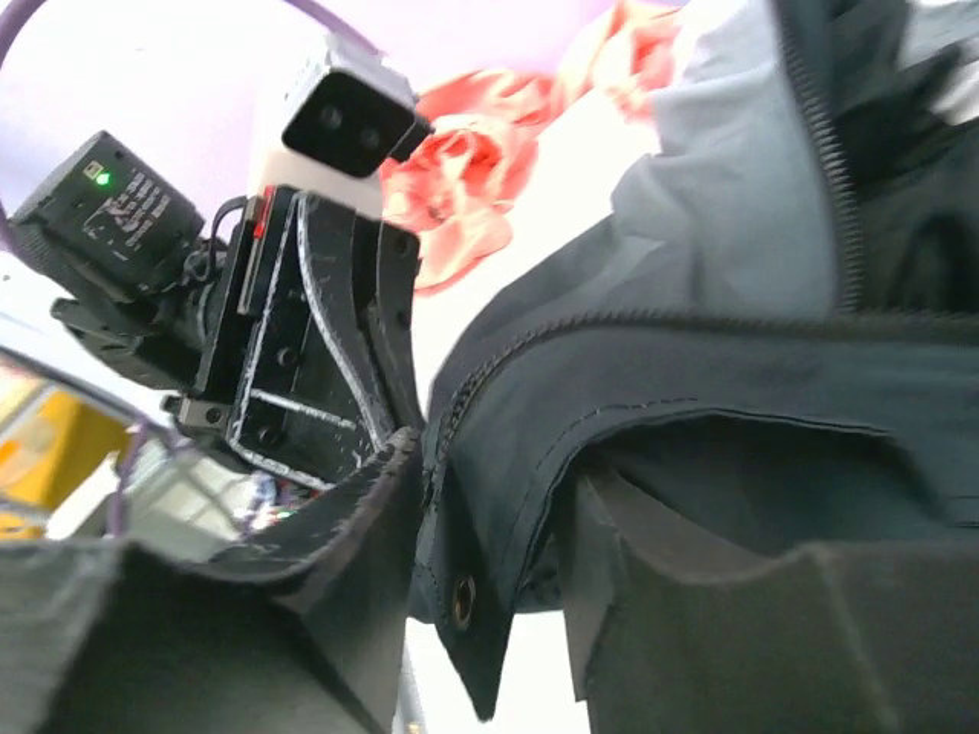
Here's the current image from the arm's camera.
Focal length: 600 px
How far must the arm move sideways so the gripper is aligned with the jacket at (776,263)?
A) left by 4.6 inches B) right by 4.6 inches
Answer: B) right by 4.6 inches
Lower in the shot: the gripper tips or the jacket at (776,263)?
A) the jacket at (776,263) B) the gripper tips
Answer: B) the gripper tips
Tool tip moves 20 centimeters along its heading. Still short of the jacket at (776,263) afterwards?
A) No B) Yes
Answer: A) No
